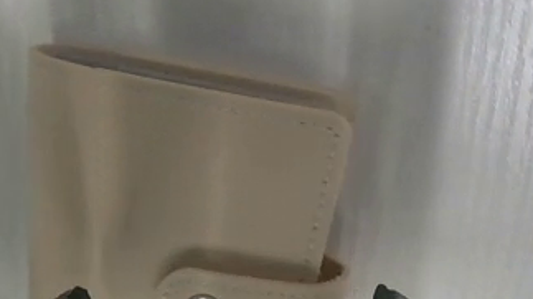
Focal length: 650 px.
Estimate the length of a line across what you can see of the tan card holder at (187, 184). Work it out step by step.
Real size ≈ 7.9 cm
Edges: (32, 250), (335, 261)
Size in pixels = √((335 - 32)² + (261 - 250)²) = 303 px
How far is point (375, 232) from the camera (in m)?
0.166
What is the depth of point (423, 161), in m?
0.156
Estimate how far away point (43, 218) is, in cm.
16.4
